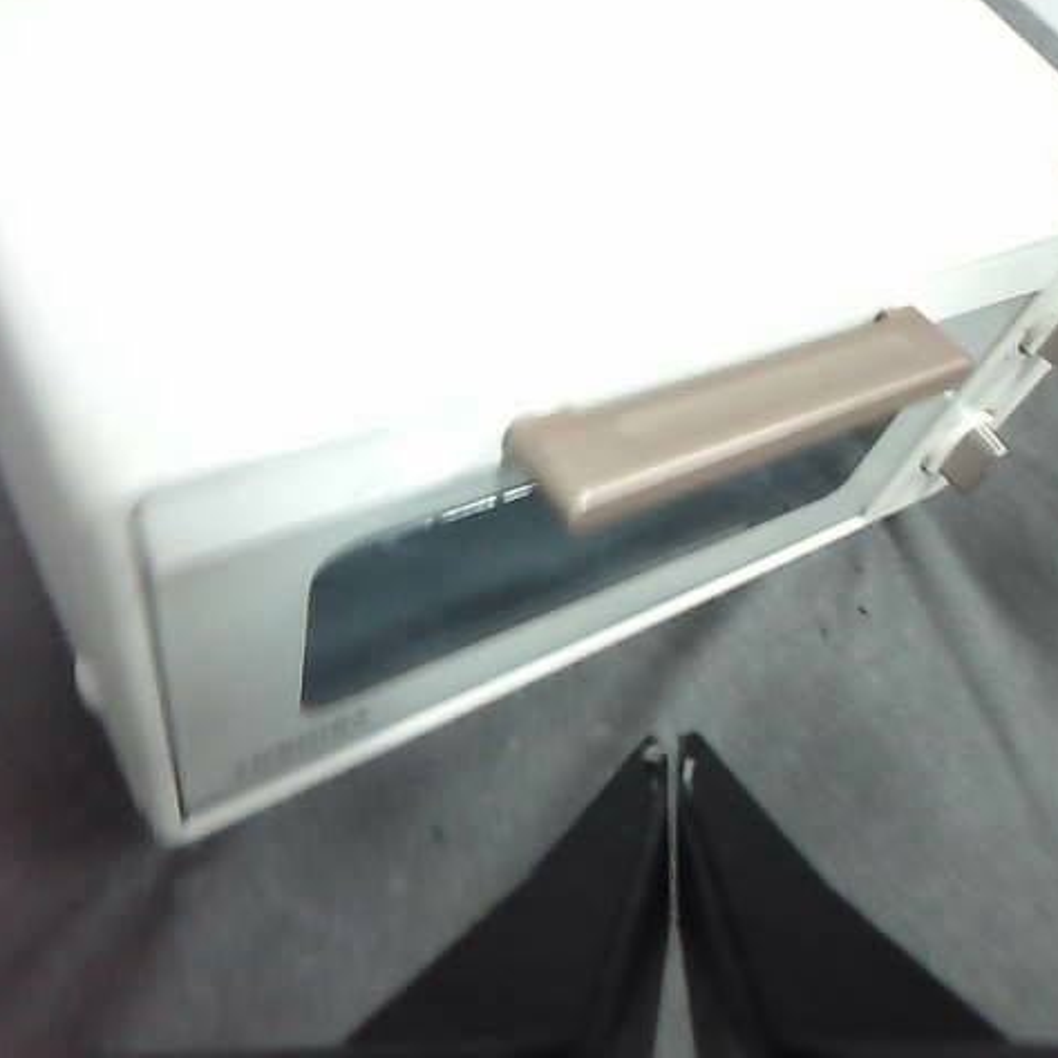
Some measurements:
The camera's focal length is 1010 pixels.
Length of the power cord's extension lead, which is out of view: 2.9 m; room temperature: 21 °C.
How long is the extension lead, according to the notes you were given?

2.9 m

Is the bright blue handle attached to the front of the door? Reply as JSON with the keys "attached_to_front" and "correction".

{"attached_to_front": true, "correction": "The handle is tan-brown, not bright blue."}

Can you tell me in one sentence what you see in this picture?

A white toaster oven with a tan door handle, a dark window and knobs on its right side sits on grey fabric, with the black tips of a gripper in front of it.

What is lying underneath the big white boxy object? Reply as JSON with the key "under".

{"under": "grey fabric"}

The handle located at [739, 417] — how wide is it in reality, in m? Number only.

0.026

